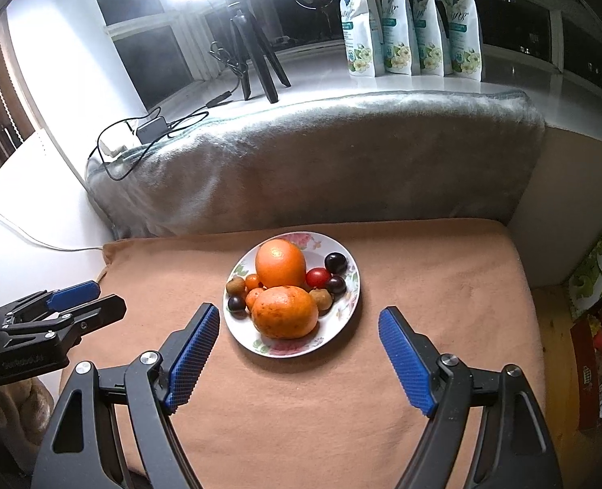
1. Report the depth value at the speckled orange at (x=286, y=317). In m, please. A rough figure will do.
0.24 m
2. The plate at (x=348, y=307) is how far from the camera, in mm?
270 mm
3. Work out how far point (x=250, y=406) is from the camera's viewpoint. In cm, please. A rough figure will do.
24 cm
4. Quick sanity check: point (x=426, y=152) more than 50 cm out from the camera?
no
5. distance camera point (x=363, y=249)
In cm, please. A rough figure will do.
34 cm
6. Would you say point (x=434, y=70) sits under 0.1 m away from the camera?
no
